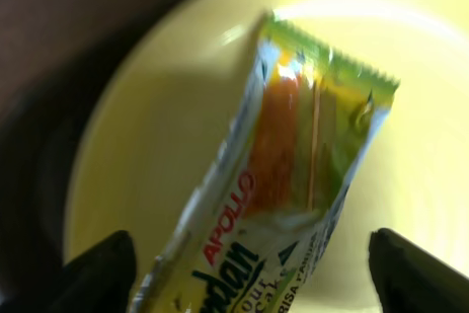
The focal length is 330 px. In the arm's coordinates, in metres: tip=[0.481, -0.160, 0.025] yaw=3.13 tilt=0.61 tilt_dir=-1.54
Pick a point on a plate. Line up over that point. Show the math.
Plate: at (462, 180)
Spot straight below the gripper: (247, 239)
Gap right in the image ≈ 0.078 m
Gap up in the image ≈ 0.021 m
Image right, in the arm's axes = (cos(yaw), sin(yaw)) = (cos(3.13), sin(3.13)) = (-1.000, 0.012)
Image up, in the arm's axes = (-sin(yaw), cos(yaw)) = (-0.012, -1.000)
Move = gap right * image right + gap up * image up = 0.078 * (-1.000, 0.012) + 0.021 * (-0.012, -1.000) = (-0.078, -0.020) m
Target = tip + move = (0.481, -0.160) + (-0.078, -0.020) = (0.403, -0.180) m
Distance to move = sqrt((-0.078)^2 + (-0.020)^2) = 0.081 m
Lined up before moving (within 0.02 m)? 0.081 >= 0.02, so no
